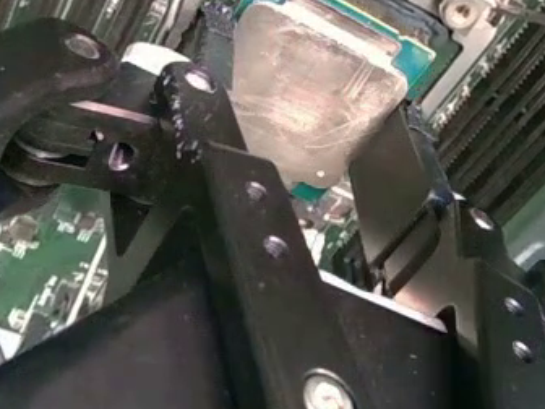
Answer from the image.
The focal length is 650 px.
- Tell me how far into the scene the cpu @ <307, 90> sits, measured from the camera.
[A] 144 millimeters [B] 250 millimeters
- A
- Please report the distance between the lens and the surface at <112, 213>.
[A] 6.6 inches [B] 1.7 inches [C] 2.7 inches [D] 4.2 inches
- D
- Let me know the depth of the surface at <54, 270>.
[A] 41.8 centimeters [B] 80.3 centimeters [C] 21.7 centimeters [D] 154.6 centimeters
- C
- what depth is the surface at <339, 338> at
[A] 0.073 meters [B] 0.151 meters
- A
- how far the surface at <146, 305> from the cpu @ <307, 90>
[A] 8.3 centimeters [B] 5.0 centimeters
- A
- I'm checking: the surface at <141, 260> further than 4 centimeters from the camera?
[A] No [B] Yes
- B
